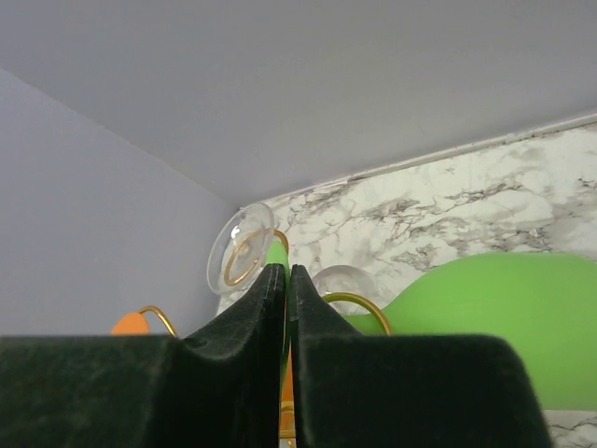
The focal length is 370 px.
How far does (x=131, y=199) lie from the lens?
0.727 m

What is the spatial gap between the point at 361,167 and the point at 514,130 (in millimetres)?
254

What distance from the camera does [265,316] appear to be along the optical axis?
0.091 metres

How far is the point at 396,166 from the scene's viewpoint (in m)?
0.638

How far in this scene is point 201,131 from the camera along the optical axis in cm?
66.6

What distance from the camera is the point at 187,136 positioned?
27.13 inches

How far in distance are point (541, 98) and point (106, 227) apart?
28.78 inches

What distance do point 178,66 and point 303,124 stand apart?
20.7cm

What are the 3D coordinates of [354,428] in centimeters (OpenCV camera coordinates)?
(0.4, 1.6, 2.8)

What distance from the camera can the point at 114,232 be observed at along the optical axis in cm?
69.3

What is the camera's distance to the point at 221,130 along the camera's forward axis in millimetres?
652

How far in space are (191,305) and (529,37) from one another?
2.419 ft

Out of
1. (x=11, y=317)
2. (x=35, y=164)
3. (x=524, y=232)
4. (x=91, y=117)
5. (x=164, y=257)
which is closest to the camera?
(x=524, y=232)

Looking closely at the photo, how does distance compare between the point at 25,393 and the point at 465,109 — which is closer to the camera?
the point at 25,393

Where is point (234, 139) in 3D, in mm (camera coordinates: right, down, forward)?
(-123, -160, 673)

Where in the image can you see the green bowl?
[494,327]

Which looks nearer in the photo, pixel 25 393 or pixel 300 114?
pixel 25 393

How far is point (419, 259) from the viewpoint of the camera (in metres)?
0.530
